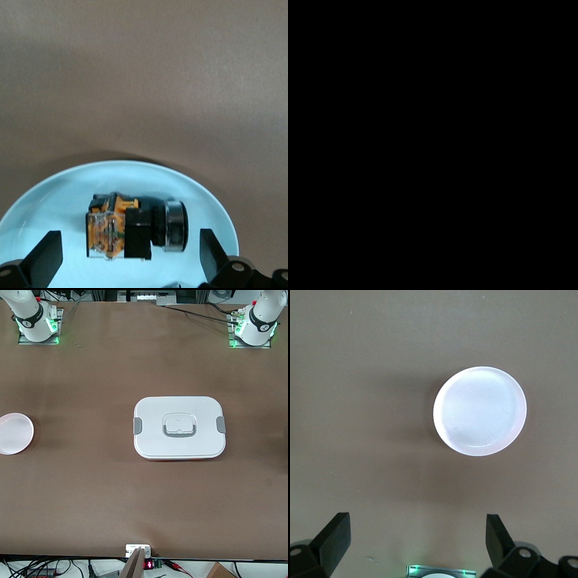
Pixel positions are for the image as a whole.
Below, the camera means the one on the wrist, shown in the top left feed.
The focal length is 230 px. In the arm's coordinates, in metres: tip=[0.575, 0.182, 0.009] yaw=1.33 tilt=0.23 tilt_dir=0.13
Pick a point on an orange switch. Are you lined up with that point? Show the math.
Orange switch: at (134, 230)
Going straight down, the gripper lands at: (132, 234)
Offset right in the image ≈ 0.001 m
Offset up in the image ≈ 0.011 m
Image right, in the arm's axes = (cos(yaw), sin(yaw)) = (cos(1.33), sin(1.33)) = (0.238, 0.971)
Image up, in the arm's axes = (-sin(yaw), cos(yaw)) = (-0.971, 0.238)
Move = offset right × image right + offset up × image up = 0.001 × (0.238, 0.971) + 0.011 × (-0.971, 0.238) = (-0.010, 0.004) m
New position = tip + move = (0.575, 0.182) + (-0.010, 0.004) = (0.565, 0.186) m
Length of the move = √((-0.010)² + 0.004²) = 0.011 m
Lined up (within 0.02 m)? 0.011 < 0.02, so yes
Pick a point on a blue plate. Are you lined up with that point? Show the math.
Blue plate: at (43, 210)
Going straight down, the gripper lands at: (132, 234)
Offset right in the image ≈ -0.063 m
Offset up in the image ≈ 0.014 m
Image right, in the arm's axes = (cos(yaw), sin(yaw)) = (cos(1.33), sin(1.33)) = (0.238, 0.971)
Image up, in the arm's axes = (-sin(yaw), cos(yaw)) = (-0.971, 0.238)
Move = offset right × image right + offset up × image up = -0.063 × (0.238, 0.971) + 0.014 × (-0.971, 0.238) = (-0.029, -0.058) m
New position = tip + move = (0.575, 0.182) + (-0.029, -0.058) = (0.546, 0.124) m
Length of the move = √((-0.029)² + (-0.058)²) = 0.065 m
Lined up (within 0.02 m)? 0.065 ≥ 0.02, so no
